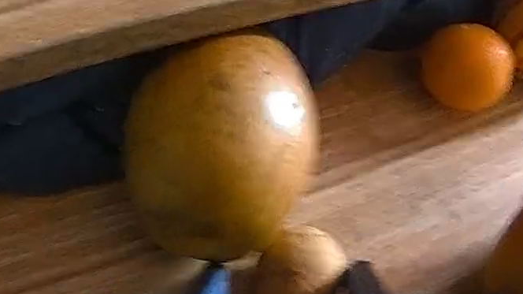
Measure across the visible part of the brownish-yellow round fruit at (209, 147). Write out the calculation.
Physical size ≈ 5.2 cm
Endpoints: (124, 147), (317, 147)
Size in the image = 317 − 124 = 193 px
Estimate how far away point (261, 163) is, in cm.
14.7
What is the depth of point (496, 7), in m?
0.22
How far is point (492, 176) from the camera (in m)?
0.21
